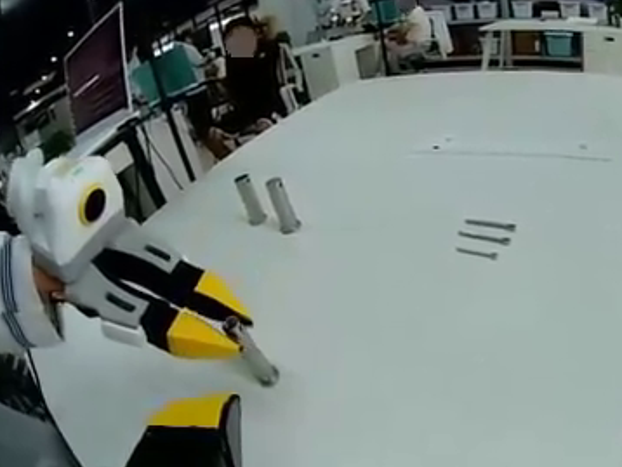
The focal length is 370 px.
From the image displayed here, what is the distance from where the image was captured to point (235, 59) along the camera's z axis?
2.469 metres

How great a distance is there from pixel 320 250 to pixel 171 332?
205mm

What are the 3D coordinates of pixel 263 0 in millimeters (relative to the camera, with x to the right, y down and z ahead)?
(-1085, -3881, 5366)

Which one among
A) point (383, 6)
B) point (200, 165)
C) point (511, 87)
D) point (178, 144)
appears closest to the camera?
point (511, 87)

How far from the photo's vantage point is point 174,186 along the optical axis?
2.143m

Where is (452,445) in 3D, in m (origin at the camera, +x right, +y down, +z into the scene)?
(0.075, 0.126, 0.178)

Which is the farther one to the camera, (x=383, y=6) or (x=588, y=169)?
(x=383, y=6)

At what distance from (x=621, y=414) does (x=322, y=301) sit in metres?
0.252

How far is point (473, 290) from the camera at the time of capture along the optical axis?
0.271m

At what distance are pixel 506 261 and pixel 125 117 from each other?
0.719 metres

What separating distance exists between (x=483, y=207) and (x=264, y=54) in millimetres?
2542

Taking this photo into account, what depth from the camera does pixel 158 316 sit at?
0.727ft

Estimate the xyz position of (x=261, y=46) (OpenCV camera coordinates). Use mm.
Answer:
(-446, -1367, 2484)

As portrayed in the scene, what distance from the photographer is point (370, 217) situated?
41.0cm

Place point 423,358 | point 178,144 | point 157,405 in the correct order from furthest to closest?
point 178,144 → point 157,405 → point 423,358

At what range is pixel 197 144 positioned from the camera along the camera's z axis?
2.562 meters

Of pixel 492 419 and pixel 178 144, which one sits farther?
pixel 178 144

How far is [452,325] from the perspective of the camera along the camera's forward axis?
251 millimetres

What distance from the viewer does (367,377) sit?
0.242m

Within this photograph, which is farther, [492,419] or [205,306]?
[205,306]

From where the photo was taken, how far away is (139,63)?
177.7 cm

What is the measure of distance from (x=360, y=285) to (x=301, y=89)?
11.600 feet

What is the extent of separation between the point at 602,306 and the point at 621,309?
1.6 centimetres
